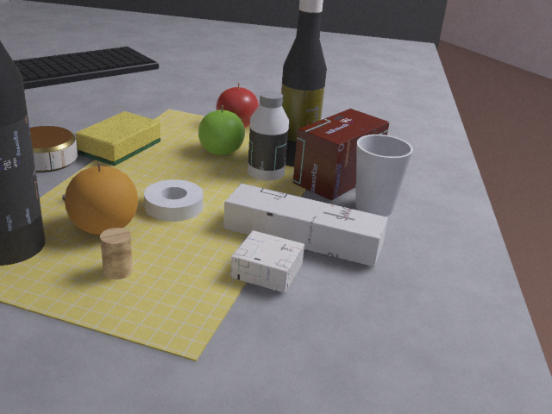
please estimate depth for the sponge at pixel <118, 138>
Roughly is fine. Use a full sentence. From the viewpoint of this photo, the sponge at pixel <118, 138> is 84 centimetres away.
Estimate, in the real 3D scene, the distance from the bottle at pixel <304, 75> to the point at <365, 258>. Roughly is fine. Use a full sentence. The direct distance between the bottle at pixel <304, 75> and the point at <365, 258> works out to 28 centimetres.
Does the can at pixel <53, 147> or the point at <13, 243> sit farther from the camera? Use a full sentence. Seen from the camera, of the can at pixel <53, 147> and the point at <13, 243> the further one is the can at pixel <53, 147>.
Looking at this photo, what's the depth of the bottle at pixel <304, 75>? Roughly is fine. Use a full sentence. From the lens, the bottle at pixel <304, 75> is about 81 centimetres away.
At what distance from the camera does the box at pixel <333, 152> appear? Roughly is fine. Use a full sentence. The depth of the box at pixel <333, 152> is 76 centimetres.
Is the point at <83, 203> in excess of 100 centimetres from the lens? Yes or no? No.
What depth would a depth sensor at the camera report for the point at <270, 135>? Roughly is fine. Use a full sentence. The point at <270, 135> is at a depth of 80 centimetres.
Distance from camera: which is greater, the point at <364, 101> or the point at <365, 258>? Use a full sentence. Checking the point at <364, 101> against the point at <365, 258>, the farther from the camera turns out to be the point at <364, 101>.
